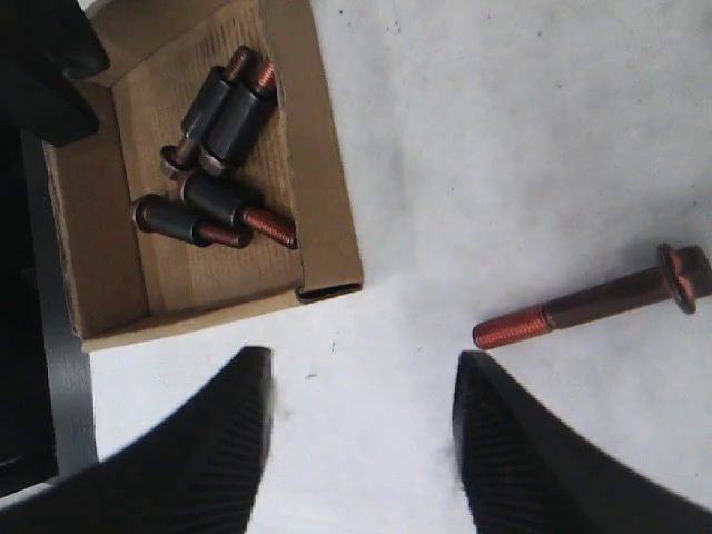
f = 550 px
In camera coordinates, point x=591, y=32 has a depth of 7.0 inches.
In camera coordinates, point x=467, y=310 has a depth of 8.0 inches.
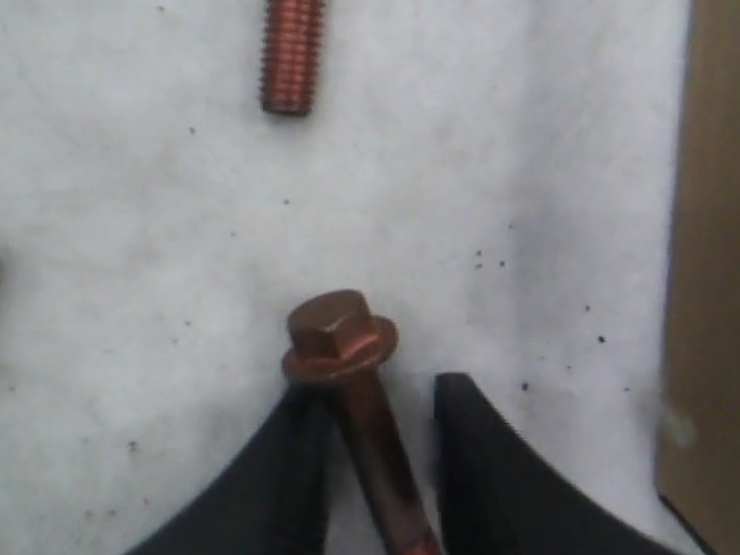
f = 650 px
In camera coordinates, point x=17, y=434 has a depth of 4.7 inches.
In camera coordinates, point x=697, y=301 has a depth of 4.5 inches.
